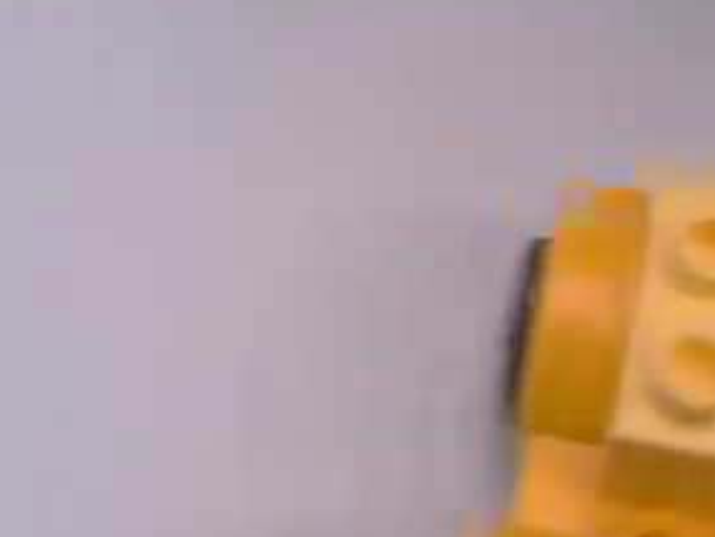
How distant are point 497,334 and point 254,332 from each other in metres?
0.039

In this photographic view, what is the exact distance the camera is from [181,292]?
6.53 inches

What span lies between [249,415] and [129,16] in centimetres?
8.9

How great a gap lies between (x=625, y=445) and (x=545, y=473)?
0.065 feet

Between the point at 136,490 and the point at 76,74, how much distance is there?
3.32 inches

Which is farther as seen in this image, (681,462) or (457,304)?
(457,304)

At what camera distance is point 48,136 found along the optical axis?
0.612ft

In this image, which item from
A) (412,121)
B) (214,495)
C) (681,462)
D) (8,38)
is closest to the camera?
(681,462)

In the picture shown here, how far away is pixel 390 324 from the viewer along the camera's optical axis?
158mm

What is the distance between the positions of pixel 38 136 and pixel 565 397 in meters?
0.112

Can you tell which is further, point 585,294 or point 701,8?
point 701,8

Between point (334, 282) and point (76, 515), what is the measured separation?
0.053 metres

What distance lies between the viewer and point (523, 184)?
16.9 centimetres

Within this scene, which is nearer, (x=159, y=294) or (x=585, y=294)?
(x=585, y=294)

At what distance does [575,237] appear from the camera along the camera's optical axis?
12.6 cm

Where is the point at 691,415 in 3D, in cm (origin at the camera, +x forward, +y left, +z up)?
(10.3, -3.6, -1.6)

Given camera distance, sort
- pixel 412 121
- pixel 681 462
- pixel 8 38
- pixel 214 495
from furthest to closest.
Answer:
pixel 8 38 > pixel 412 121 > pixel 214 495 > pixel 681 462

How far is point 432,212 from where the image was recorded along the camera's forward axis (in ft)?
0.552

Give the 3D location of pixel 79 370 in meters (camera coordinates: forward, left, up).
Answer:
(0.161, 0.043, -0.016)

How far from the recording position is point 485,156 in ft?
0.567

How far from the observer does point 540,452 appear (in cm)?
12.6

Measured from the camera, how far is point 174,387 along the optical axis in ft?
0.515

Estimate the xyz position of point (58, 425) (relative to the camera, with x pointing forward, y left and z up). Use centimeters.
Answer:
(15.6, 4.5, -2.4)
